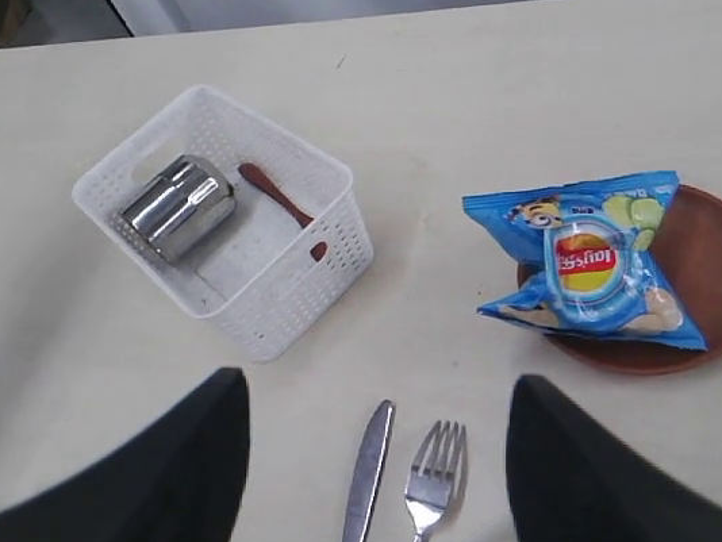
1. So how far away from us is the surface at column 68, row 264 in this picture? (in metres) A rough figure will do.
The surface at column 68, row 264 sits about 0.63 meters away.
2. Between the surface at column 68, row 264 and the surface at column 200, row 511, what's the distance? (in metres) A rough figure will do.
Somewhere around 0.60 meters.
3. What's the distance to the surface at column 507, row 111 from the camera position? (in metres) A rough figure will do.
It's 0.57 meters away.
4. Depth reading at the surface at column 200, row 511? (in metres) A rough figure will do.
Close to 0.09 meters.
